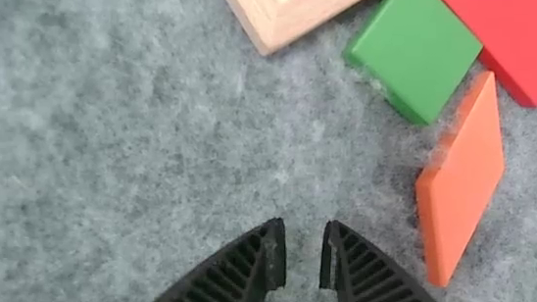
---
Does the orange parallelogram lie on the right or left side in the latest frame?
Right
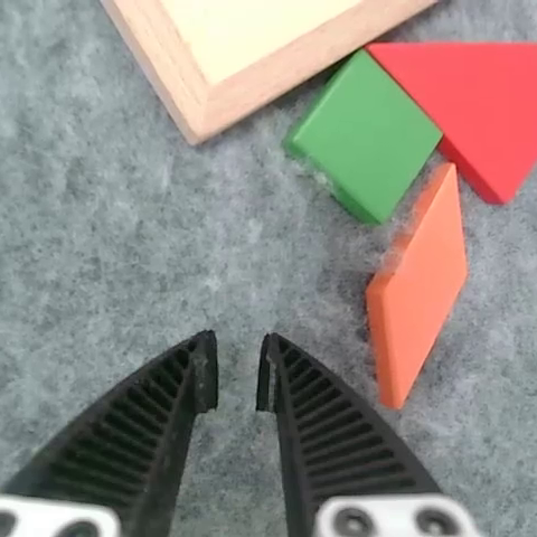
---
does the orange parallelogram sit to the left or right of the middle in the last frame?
Right
